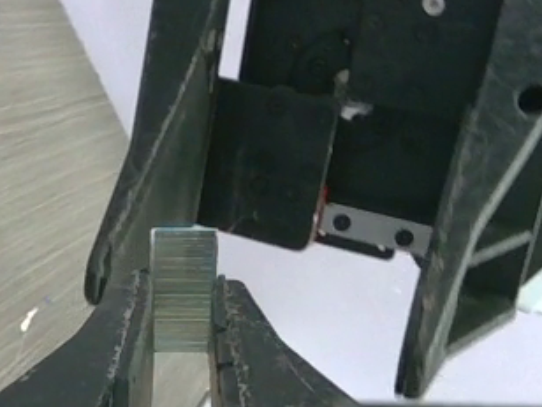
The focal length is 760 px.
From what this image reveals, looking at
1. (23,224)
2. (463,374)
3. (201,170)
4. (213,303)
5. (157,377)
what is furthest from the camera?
(463,374)

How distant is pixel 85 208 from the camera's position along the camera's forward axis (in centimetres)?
64.9

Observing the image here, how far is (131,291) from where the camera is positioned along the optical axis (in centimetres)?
13.1

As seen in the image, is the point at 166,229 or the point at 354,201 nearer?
the point at 166,229

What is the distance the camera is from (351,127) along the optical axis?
0.242 metres

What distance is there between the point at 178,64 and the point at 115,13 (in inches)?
24.14

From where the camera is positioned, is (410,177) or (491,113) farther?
(410,177)

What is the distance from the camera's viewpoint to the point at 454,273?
17.1 cm

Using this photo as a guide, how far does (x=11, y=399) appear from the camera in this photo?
8.2cm

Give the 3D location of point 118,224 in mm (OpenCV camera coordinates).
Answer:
(-37, 5, 180)

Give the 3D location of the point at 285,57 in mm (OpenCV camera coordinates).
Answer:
(4, -46, 241)

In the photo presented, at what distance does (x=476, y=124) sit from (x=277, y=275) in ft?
2.086

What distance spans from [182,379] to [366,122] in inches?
19.31

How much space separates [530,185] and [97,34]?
25.92 inches

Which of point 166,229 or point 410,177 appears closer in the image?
point 166,229

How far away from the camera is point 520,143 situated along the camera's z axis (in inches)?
7.39

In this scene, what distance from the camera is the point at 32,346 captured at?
0.513 meters

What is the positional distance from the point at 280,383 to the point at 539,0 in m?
0.144

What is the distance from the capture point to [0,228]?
0.535 meters

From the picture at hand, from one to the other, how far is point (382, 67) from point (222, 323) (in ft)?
0.425

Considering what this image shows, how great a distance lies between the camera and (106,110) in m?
0.762

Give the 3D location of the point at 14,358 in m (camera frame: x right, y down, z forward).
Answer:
(-0.172, 0.104, 0.494)

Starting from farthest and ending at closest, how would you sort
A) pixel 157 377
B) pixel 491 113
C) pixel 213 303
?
pixel 157 377, pixel 491 113, pixel 213 303
